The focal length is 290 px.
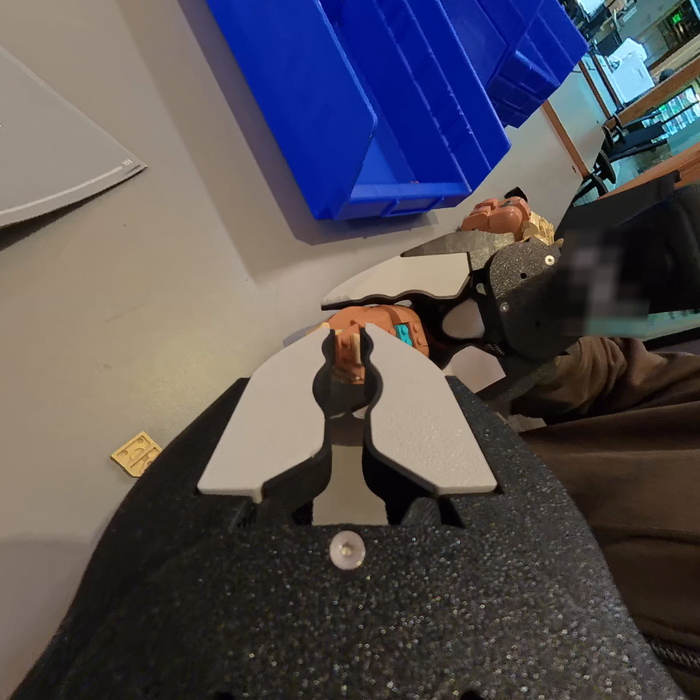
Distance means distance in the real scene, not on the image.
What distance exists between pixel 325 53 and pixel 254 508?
0.250 m

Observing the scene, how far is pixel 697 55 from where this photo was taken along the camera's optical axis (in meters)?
3.700

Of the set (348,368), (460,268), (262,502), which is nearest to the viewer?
(262,502)

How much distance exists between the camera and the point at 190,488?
0.208 feet

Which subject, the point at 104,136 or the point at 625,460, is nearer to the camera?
the point at 104,136

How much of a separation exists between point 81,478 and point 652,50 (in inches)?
275.74

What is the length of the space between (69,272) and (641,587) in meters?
0.373

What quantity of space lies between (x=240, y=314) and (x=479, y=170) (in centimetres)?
30.5

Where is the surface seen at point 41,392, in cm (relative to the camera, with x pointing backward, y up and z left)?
(-13.9, -2.0, 14.6)

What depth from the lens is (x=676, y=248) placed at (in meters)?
0.105

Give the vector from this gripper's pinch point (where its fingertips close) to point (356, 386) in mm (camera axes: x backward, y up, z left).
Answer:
(-94, -39, -6)

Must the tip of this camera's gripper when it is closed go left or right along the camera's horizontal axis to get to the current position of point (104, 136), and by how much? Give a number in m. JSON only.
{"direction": "left", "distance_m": 0.153}

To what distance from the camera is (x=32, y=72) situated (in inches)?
6.80

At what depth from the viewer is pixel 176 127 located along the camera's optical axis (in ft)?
0.708

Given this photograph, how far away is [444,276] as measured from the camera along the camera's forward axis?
0.176 m

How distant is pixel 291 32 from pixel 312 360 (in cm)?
24.0

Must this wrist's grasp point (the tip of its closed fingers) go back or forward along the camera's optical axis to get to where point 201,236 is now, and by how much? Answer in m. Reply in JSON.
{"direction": "forward", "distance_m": 0.059}

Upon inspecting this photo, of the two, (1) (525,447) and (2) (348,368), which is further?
(2) (348,368)

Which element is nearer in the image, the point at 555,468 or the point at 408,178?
the point at 555,468

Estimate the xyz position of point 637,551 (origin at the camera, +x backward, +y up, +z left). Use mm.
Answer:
(-185, -127, -182)

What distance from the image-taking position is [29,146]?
159mm

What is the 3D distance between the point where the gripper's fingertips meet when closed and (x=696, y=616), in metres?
0.238

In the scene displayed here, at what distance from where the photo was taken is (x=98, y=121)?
0.613 ft

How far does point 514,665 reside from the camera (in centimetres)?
3.8

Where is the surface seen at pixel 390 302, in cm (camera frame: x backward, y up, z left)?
(-17.9, 2.9, -2.5)

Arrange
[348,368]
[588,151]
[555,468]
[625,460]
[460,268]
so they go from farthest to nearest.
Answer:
[588,151]
[555,468]
[625,460]
[460,268]
[348,368]

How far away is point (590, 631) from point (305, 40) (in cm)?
29.2
